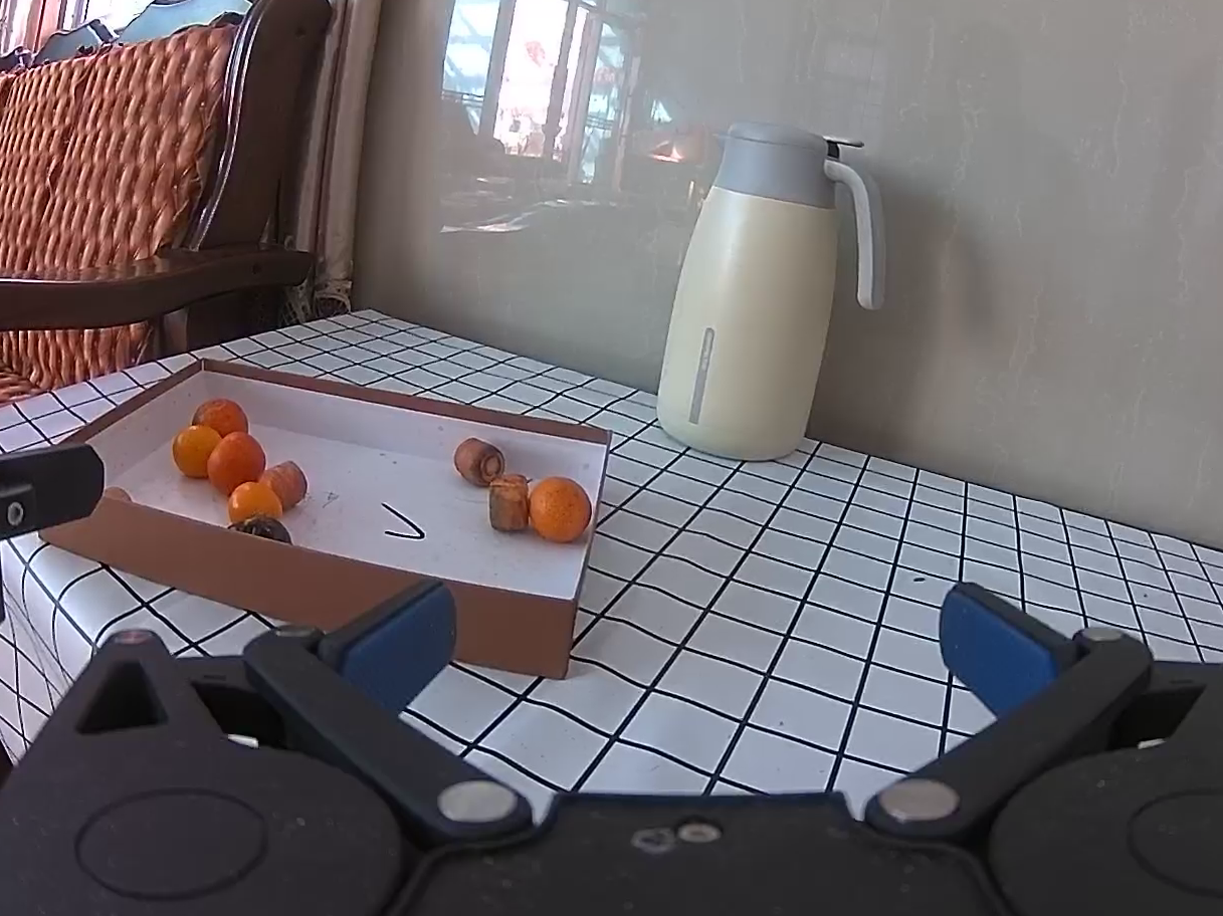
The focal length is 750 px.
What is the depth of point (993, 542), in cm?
54.5
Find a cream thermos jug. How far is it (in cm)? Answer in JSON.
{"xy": [765, 297], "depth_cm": 57.8}
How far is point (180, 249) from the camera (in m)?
0.69
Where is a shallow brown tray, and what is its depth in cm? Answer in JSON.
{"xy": [318, 594], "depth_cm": 31.2}
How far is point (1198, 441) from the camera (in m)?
0.60
